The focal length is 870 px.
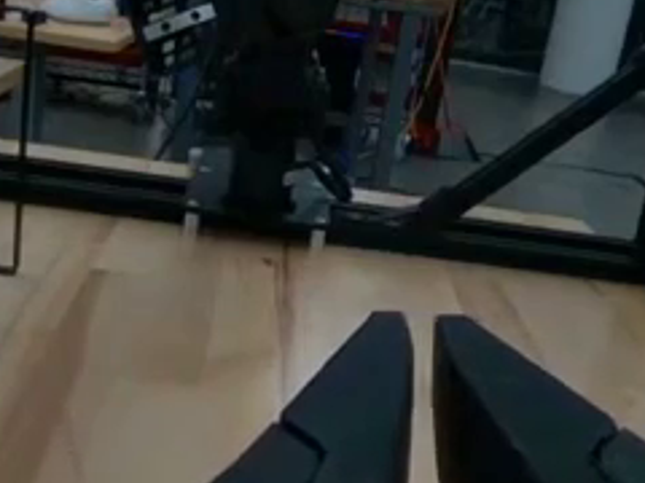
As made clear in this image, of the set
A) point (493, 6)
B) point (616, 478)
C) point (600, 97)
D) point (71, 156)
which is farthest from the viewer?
point (493, 6)

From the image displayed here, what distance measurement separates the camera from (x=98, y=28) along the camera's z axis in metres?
2.371

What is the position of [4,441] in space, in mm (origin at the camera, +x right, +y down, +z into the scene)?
(-158, 99, 441)

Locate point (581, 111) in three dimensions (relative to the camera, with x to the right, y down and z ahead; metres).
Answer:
(0.233, -0.117, 0.769)

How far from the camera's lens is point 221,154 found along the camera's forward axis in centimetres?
79.6

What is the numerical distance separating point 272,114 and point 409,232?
0.545 ft

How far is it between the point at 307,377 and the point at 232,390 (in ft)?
0.171

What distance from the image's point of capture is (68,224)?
734 millimetres

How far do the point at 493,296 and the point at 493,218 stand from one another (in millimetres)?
173

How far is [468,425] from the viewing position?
0.085 metres

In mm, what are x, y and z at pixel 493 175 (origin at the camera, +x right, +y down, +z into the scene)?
(156, -60, 787)

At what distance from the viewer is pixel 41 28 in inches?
88.91

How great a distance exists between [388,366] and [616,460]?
0.027 metres

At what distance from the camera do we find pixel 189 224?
2.526ft

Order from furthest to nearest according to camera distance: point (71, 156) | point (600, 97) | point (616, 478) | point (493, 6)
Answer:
point (493, 6) > point (71, 156) > point (600, 97) > point (616, 478)

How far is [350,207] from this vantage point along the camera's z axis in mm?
824

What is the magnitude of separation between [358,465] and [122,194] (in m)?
0.741

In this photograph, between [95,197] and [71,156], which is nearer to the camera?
[95,197]

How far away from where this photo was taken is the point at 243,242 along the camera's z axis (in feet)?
2.483

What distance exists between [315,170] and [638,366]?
0.333m

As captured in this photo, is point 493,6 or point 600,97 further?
point 493,6

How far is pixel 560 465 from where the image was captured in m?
0.067

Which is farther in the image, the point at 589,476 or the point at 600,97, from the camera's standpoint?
the point at 600,97
